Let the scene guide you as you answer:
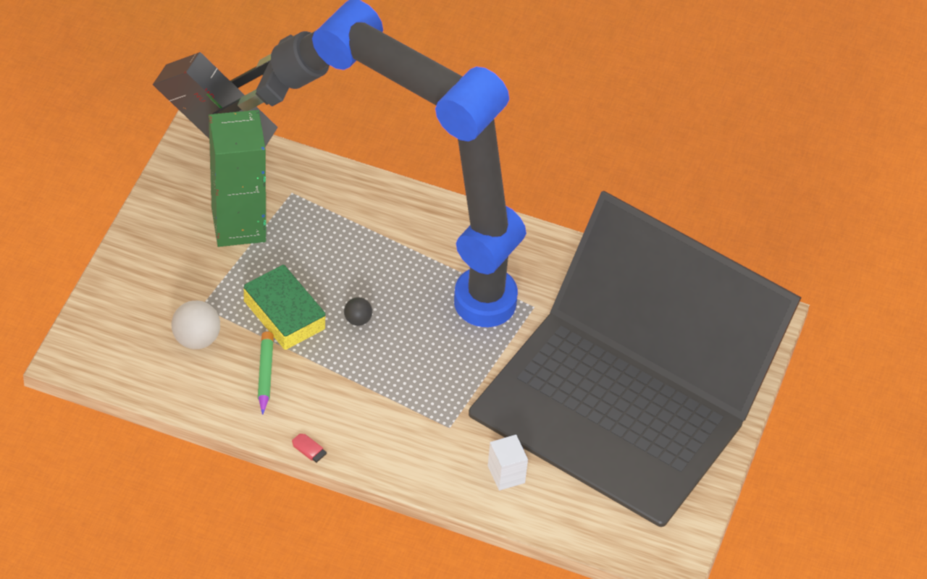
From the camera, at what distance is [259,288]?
396.2 centimetres

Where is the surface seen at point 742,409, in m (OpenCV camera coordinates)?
(0.378, 0.162, 3.893)

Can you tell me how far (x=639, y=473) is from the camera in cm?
383.3

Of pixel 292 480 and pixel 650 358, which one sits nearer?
pixel 650 358

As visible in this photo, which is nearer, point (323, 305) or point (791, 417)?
point (323, 305)

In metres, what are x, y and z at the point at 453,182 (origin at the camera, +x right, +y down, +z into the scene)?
(-0.017, -0.188, 5.051)

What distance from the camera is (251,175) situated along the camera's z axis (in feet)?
12.920

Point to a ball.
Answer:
(358, 311)

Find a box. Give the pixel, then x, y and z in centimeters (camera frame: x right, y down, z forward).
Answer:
(237, 177), at (-30.9, -15.3, 393.6)

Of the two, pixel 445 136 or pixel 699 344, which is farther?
pixel 445 136

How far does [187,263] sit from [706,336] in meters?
0.734

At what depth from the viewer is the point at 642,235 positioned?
3911 mm

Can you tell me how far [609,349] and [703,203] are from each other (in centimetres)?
114.0

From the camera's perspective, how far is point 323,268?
403.5 centimetres

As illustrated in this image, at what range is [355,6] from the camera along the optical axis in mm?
3895

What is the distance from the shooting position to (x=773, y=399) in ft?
12.915

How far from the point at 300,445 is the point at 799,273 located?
4.598ft

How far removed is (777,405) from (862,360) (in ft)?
0.591

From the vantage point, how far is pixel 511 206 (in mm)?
5024
